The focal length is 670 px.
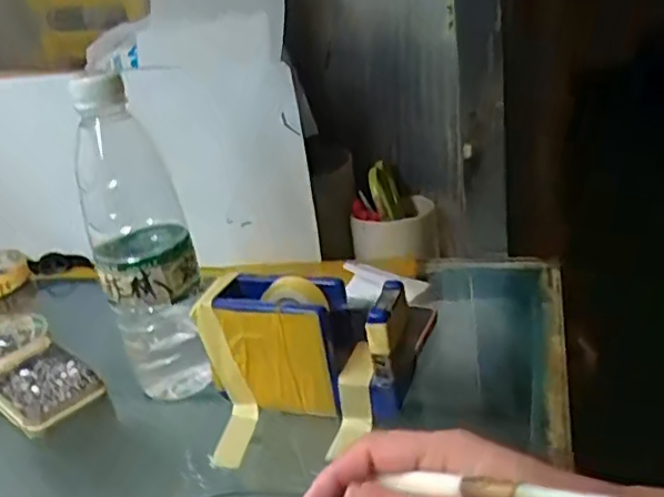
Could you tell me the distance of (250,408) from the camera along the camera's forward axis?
45.4 cm

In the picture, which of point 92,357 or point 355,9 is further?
point 92,357

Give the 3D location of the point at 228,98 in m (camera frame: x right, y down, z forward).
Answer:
(-0.095, -0.137, 0.609)

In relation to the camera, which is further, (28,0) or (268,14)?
(28,0)

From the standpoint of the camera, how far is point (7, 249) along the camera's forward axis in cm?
76.4

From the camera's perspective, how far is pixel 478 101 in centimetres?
73.0

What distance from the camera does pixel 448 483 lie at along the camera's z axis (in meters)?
0.28

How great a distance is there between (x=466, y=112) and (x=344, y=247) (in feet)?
0.69

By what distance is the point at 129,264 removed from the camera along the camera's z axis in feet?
1.43

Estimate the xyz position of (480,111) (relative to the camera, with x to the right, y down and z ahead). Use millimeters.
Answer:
(166, -153, 747)

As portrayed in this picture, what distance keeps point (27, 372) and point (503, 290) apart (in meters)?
0.41

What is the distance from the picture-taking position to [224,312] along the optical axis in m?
0.43

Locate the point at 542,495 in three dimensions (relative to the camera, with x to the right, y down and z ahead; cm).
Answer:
(7.8, 9.1, 24.7)

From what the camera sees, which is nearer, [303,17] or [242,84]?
[242,84]

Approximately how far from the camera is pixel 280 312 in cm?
41.4

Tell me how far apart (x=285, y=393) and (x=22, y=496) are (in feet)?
1.41

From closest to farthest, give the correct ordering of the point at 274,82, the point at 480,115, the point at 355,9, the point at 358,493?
1. the point at 358,493
2. the point at 274,82
3. the point at 355,9
4. the point at 480,115

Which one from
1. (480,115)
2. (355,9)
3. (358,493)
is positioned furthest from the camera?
(480,115)

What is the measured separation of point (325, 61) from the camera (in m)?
0.71

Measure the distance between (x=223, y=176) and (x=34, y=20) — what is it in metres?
0.39

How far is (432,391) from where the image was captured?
0.71 m

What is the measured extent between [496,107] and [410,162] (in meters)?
0.11

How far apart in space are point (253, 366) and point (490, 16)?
0.34 m
